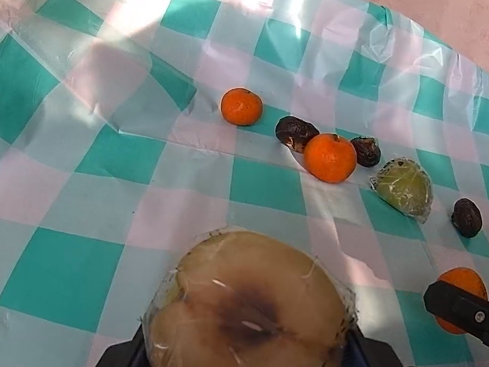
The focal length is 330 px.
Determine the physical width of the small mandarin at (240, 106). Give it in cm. ~4.1 cm
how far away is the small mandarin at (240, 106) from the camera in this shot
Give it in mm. ~292 mm
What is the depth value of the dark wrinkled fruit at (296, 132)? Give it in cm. ~27.9 cm
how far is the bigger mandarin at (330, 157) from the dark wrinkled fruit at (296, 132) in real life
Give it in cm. ~4.5 cm
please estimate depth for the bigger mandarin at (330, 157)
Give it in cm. ~25.4 cm
